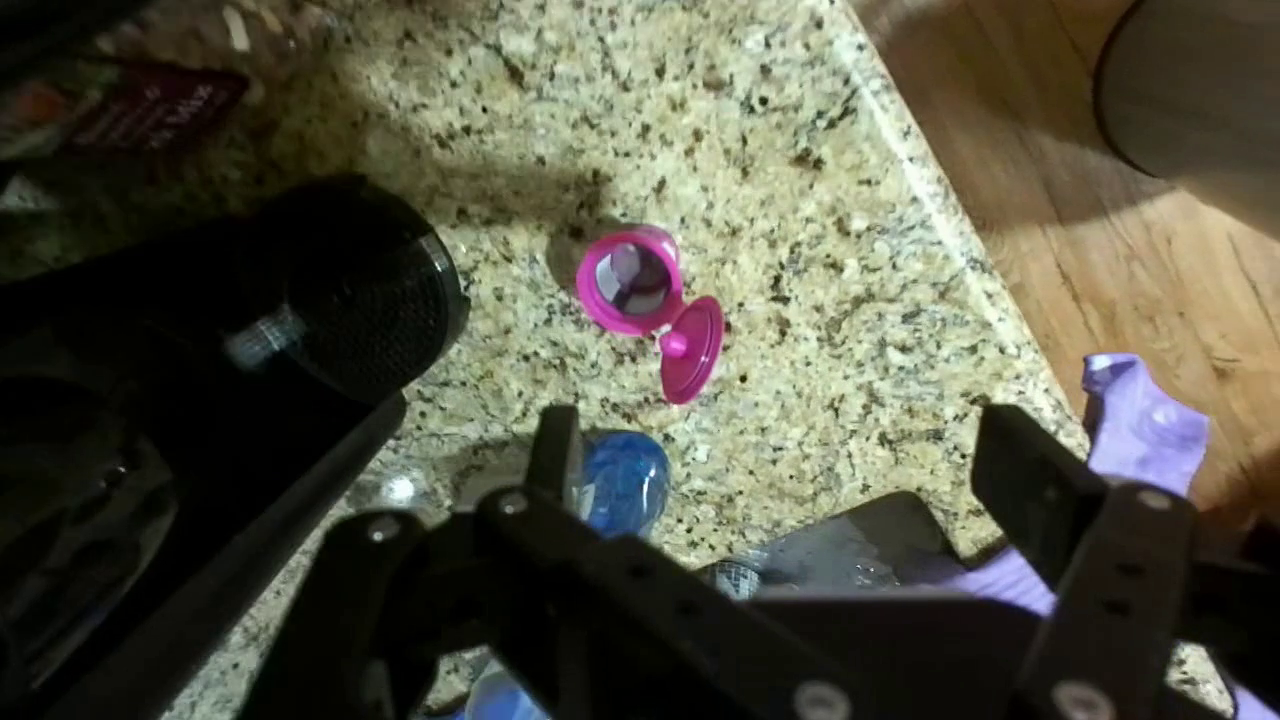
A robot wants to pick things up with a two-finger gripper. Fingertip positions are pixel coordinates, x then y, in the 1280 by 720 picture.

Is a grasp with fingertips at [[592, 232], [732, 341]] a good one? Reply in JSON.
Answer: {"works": true}

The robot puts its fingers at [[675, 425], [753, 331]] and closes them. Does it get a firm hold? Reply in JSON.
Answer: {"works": false, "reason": "slips"}

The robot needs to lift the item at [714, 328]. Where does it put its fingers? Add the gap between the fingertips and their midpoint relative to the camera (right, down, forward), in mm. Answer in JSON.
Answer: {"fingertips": [[622, 356], [712, 223]], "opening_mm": 88, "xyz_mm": [10, -34, 371]}

